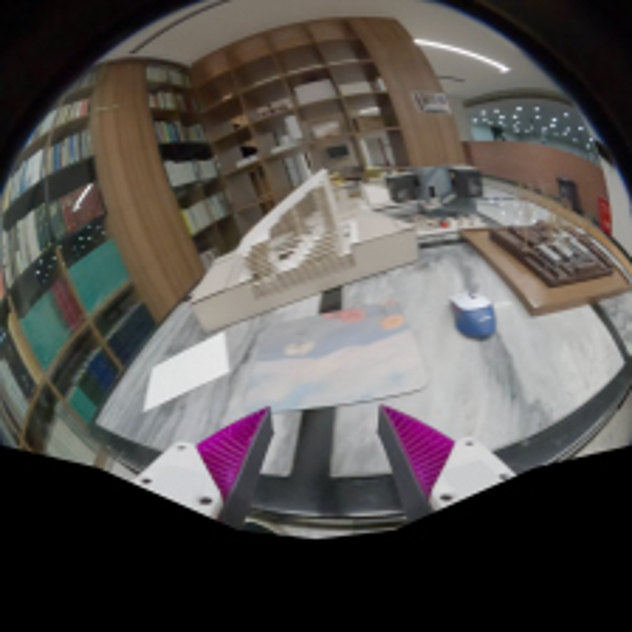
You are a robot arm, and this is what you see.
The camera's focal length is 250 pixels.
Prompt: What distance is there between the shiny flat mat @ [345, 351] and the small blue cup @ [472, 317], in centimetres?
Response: 20 cm

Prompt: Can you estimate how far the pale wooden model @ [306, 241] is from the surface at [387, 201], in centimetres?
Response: 90 cm

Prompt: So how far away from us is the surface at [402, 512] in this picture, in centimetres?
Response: 16 cm

